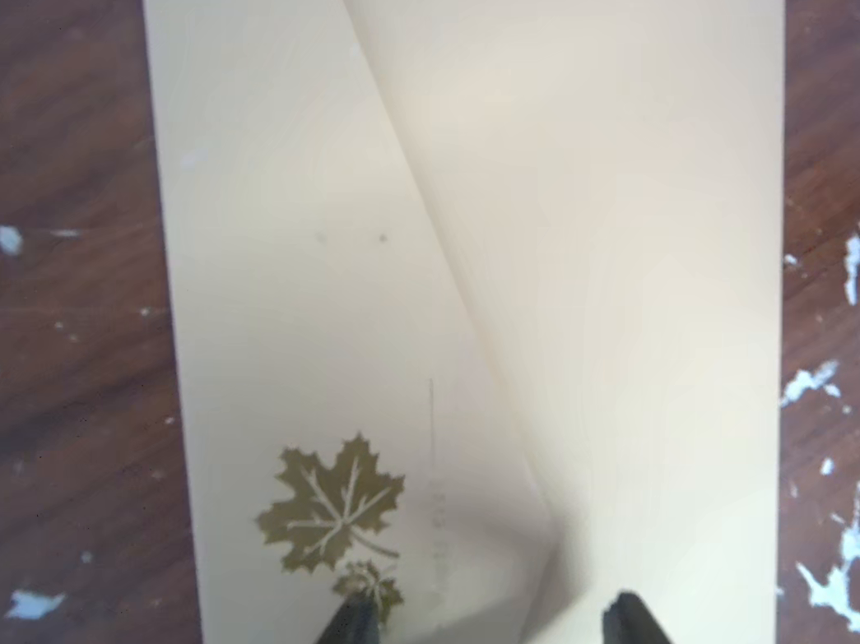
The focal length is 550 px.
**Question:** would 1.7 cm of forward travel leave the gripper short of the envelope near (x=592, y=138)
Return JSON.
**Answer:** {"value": true}

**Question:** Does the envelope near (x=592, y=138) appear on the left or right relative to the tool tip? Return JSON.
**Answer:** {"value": "right"}

